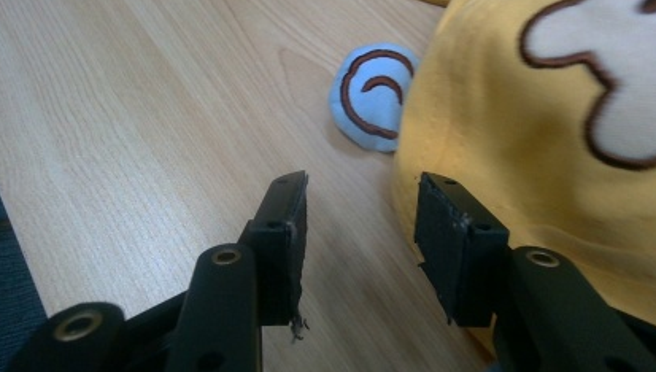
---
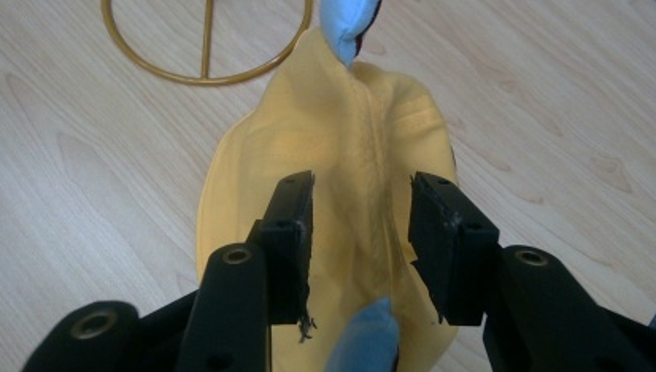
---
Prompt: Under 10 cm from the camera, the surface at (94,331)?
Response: yes

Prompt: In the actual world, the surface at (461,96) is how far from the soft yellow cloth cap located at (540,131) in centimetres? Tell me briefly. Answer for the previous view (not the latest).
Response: 3.2 cm or so.

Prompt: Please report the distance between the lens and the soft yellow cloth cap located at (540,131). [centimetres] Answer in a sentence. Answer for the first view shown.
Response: The soft yellow cloth cap located at (540,131) sits about 12.9 cm away.

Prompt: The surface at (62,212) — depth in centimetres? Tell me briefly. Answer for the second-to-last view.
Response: 12.8 cm, roughly.

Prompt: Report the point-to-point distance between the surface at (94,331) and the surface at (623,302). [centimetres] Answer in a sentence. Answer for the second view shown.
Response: It's about 31.9 cm.

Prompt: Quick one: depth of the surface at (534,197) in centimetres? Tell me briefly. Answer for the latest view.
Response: Depth: 25.9 cm.

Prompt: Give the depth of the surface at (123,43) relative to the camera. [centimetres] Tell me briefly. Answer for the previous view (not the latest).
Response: Around 16.2 cm.

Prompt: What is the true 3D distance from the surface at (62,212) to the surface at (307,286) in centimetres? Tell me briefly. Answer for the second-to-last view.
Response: About 9.6 cm, straight-line.

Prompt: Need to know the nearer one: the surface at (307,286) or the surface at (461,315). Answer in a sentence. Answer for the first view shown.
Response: It's the surface at (461,315).

